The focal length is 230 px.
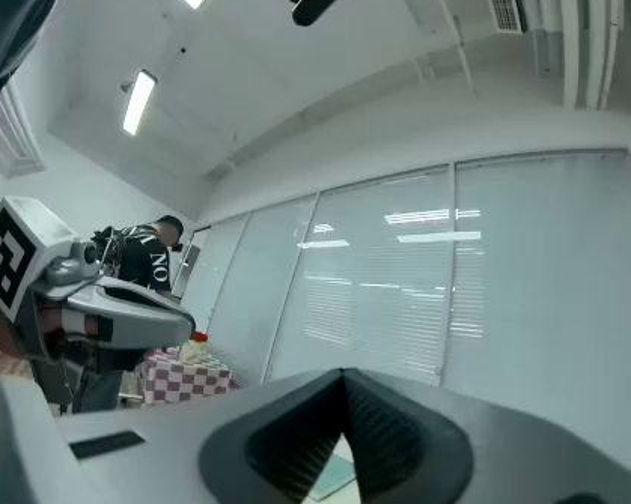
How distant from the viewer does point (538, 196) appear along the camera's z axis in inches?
31.43

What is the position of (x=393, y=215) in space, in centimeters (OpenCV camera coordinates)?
(47.5, -22.3, 132.1)

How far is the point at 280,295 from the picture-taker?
1642 millimetres

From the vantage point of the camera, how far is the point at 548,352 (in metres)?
0.565

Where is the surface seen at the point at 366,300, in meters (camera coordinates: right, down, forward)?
(0.277, 0.265, 1.202)

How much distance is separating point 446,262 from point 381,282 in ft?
1.173

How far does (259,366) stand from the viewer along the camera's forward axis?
1.483m

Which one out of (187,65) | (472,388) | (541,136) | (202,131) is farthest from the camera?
(202,131)

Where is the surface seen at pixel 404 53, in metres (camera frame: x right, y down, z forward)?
(0.649, -1.580, 1.366)

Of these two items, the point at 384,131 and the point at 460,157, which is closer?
the point at 460,157

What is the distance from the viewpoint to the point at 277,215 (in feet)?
6.995

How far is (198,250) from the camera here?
356.9 centimetres

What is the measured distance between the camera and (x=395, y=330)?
3.385ft

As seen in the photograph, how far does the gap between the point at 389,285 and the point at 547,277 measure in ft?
2.493

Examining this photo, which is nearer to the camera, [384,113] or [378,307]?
[378,307]

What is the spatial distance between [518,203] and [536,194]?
112 mm

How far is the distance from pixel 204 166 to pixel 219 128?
3.243ft

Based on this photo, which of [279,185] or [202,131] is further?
[202,131]

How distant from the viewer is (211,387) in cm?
137.7

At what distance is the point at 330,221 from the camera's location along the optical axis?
1648 mm

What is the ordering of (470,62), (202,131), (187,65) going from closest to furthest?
(470,62) → (187,65) → (202,131)

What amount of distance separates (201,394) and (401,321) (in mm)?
1376

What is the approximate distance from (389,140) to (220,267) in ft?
6.872
